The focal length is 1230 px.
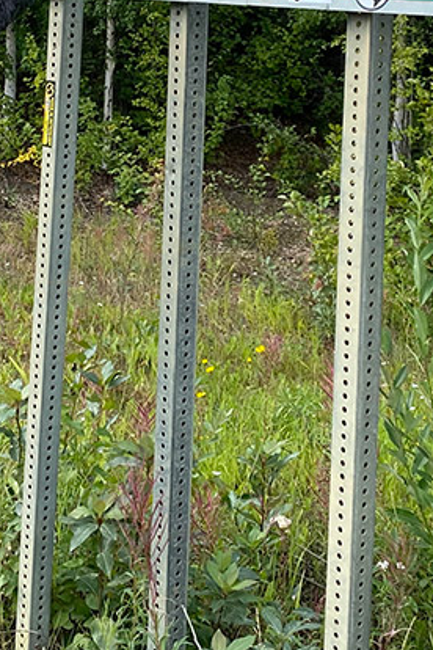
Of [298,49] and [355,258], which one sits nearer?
[355,258]

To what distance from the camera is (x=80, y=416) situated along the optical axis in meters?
3.81

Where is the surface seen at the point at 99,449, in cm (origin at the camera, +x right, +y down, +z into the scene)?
(-34, 36, 366)

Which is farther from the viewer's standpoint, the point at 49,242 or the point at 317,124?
the point at 317,124

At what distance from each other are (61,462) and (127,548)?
1.70 ft

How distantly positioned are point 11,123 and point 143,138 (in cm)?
126

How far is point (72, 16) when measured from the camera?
309 cm

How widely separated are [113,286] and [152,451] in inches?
124

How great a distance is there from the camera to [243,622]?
9.60 ft

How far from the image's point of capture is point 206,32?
8.76 feet

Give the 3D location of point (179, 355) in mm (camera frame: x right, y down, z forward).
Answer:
(-83, 66, 2810)

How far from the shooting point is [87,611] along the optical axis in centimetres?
338

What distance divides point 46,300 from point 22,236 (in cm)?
477

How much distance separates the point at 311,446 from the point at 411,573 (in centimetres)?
116

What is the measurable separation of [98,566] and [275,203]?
28.3 ft

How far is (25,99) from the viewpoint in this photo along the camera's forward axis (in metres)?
12.4

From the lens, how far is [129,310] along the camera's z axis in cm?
611

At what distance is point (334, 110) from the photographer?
14.9 metres

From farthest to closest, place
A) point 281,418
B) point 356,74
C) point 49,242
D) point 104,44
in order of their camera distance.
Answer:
1. point 104,44
2. point 281,418
3. point 49,242
4. point 356,74

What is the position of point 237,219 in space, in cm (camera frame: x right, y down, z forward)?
(15, -75, 870)

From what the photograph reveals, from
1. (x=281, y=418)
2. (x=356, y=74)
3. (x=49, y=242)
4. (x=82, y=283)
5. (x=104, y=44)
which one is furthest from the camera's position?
(x=104, y=44)

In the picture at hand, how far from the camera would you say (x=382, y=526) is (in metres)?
3.22

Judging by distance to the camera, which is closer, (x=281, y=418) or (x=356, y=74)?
(x=356, y=74)
